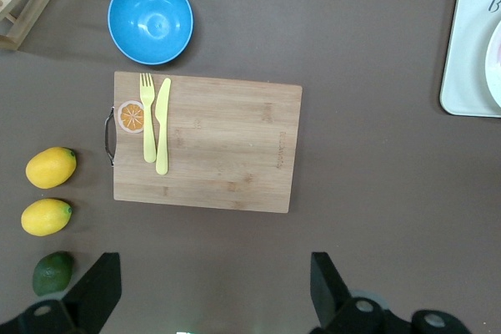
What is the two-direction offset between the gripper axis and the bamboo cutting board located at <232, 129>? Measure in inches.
right by 0.1 and up by 1.6
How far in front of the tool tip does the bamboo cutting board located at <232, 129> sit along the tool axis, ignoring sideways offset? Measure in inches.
16.5
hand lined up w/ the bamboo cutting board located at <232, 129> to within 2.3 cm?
No
